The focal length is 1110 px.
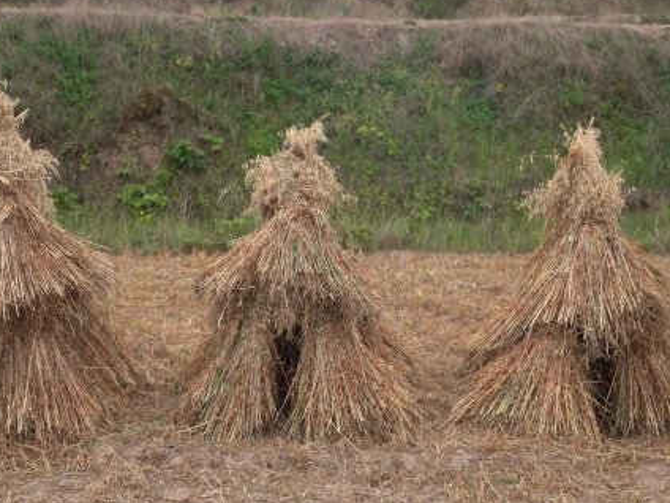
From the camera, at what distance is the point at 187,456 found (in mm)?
7344

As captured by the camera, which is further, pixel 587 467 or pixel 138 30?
pixel 138 30

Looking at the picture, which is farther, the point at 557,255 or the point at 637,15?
the point at 637,15

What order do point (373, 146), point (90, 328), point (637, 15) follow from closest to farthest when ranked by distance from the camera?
point (90, 328) < point (373, 146) < point (637, 15)

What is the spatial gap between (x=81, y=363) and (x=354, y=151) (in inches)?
410

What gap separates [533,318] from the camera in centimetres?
799

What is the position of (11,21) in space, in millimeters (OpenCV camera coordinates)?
(-5695, -4058, 19257)

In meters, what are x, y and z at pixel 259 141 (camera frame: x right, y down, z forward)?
(-1.21, -1.76, 17.78)

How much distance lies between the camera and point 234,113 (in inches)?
724

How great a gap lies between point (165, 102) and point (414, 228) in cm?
490

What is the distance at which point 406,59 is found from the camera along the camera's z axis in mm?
19827

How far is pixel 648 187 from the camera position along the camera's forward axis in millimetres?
17492

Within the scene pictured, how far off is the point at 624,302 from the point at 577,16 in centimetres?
1618

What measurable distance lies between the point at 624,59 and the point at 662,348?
1275 cm

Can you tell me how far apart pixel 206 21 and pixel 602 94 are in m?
7.09

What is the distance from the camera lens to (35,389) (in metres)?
7.46

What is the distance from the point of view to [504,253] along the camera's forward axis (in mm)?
14625

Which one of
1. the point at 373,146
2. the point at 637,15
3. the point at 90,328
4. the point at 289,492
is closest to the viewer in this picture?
the point at 289,492

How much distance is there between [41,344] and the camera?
757cm

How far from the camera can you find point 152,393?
8678 millimetres

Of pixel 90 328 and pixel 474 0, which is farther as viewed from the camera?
pixel 474 0

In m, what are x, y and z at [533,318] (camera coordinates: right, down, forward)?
(1.41, 0.48, 7.99)

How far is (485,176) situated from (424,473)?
1065 centimetres
